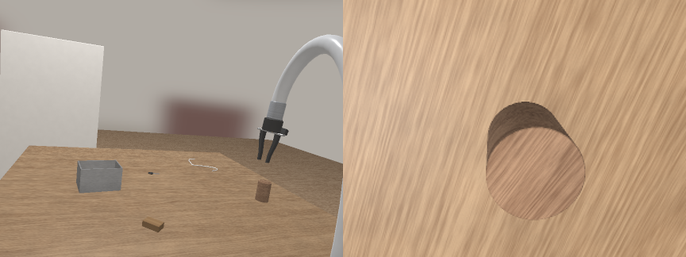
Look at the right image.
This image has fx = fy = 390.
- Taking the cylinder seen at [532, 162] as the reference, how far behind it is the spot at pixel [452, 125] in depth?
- About 7.0 cm.
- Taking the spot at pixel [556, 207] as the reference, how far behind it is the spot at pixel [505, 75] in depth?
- About 5.8 cm.
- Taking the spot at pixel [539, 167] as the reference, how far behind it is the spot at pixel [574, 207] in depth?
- About 8.8 cm.
